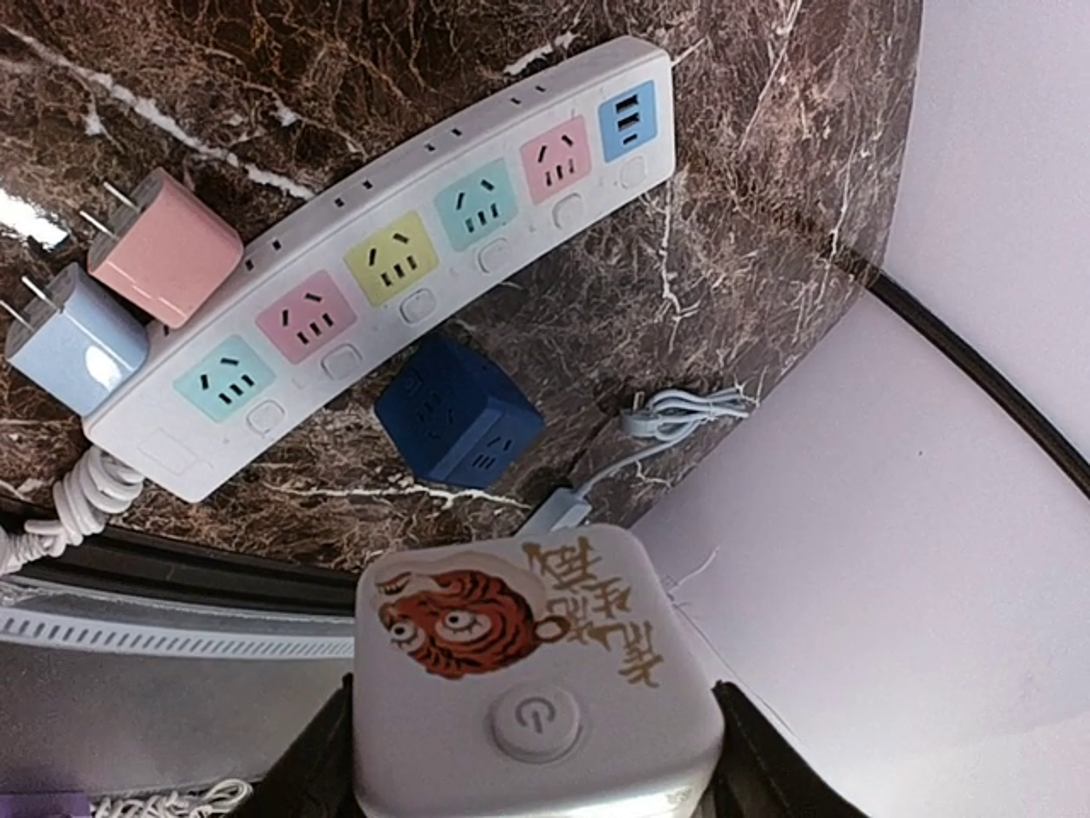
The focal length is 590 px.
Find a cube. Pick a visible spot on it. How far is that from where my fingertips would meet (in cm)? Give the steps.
Where the fingertips would meet: at (544, 721), depth ≈ 9.2 cm
Cube: at (460, 421), depth ≈ 29.0 cm
Ahead = object depth - fingertip depth = 29.0 - 9.2 = 19.8 cm
Right of the fingertips ≈ -3.7 cm
Down from the fingertips ≈ -4.9 cm
Straight-line distance = sqrt(ahead^2 + right^2 + down^2) = sqrt(19.8^2 + (-3.7)^2 + (-4.9)^2) = 20.7 cm
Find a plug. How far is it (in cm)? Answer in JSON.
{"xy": [77, 345], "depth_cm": 16.2}
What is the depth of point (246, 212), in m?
0.201
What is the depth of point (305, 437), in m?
0.308
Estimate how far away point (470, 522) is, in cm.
50.3
